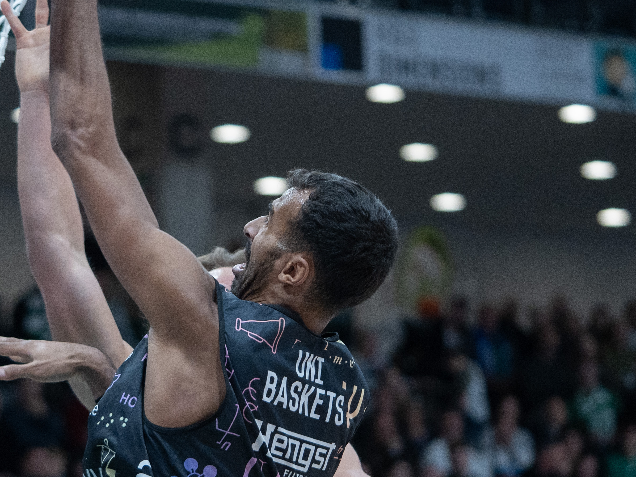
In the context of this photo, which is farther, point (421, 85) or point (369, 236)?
point (421, 85)

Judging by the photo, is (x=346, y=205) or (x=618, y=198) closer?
(x=346, y=205)

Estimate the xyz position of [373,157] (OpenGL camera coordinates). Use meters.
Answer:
(0.59, 0.86, -23.44)

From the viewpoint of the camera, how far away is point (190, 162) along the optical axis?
64.5 feet

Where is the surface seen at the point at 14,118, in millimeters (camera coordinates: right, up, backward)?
(-2223, 880, -15813)

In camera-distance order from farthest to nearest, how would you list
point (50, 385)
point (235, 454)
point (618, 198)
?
point (618, 198), point (50, 385), point (235, 454)

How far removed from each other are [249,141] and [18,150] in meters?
17.8

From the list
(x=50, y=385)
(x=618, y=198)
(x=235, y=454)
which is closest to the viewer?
(x=235, y=454)

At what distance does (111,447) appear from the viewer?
3991mm

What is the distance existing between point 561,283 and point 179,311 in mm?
24005

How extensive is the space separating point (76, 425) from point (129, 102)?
14.5 ft

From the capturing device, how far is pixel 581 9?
67.6 ft

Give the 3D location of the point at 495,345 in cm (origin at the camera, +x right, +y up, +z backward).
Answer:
(166, -101, -2048)

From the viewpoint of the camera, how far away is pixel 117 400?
4.03 meters

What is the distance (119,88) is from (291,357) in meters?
16.0

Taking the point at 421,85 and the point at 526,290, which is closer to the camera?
the point at 421,85

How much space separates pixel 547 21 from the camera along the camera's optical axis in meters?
20.3

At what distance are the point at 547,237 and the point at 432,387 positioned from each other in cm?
892

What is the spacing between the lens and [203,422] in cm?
395

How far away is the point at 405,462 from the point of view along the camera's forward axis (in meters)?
16.9

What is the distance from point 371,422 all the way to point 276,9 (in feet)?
12.1

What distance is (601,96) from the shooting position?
20.6 m

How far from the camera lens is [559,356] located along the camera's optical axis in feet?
66.0
